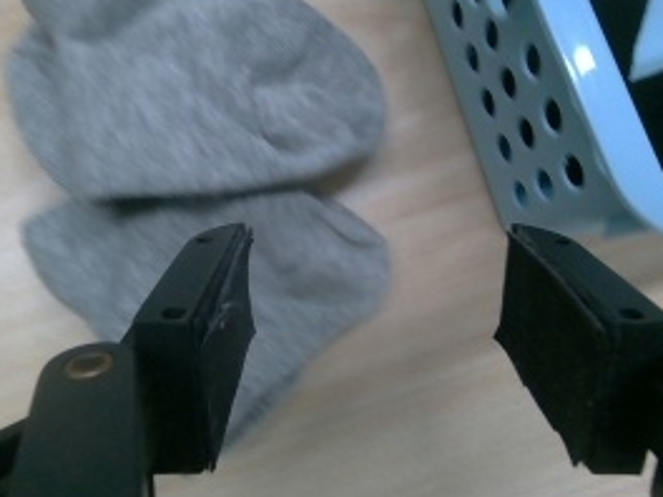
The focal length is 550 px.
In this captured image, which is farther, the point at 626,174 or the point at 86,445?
the point at 626,174

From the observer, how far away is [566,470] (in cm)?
18.4

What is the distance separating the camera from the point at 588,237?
7.58 inches

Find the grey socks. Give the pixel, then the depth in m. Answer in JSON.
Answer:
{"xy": [194, 119], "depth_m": 0.157}

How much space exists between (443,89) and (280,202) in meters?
0.073

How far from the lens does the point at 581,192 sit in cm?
13.5

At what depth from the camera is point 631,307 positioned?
7.3 cm

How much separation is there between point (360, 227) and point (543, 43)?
0.075 metres

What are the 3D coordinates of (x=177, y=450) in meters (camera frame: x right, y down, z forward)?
(-0.021, 0.028, 0.076)

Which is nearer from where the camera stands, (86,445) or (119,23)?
(86,445)

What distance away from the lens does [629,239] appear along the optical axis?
0.195 metres

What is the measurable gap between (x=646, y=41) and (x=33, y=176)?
21.9 centimetres

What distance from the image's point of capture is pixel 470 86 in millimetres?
176

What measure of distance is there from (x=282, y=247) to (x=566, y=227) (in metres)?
0.080

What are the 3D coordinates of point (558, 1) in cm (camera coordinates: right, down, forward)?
(4.5, -5.0, 10.8)

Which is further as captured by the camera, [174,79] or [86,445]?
[174,79]

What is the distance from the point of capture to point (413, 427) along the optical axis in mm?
178

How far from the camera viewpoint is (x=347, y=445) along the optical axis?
0.174 metres
